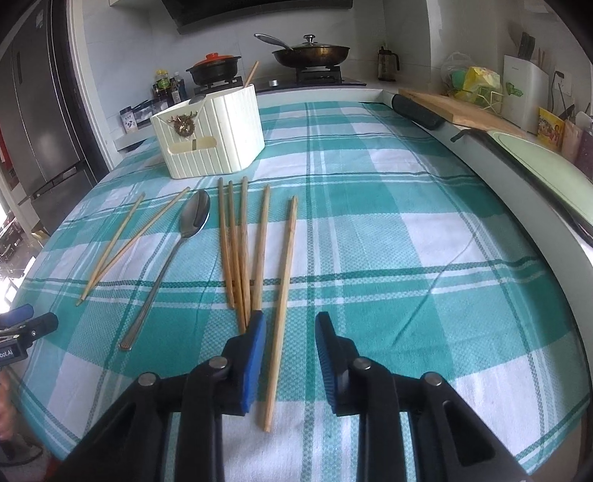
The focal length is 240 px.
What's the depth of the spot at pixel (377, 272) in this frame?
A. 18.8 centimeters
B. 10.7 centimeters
A.
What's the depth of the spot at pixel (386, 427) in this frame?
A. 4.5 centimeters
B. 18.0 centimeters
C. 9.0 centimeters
A.
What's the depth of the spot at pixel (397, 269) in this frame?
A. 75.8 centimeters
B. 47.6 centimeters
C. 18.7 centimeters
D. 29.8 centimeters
C.
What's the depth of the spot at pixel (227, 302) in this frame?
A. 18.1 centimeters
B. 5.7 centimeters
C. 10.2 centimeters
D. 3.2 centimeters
A.
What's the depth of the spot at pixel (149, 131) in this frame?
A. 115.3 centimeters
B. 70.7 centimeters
B.
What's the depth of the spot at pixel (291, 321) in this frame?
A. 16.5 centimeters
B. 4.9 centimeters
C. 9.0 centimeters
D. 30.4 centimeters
A.
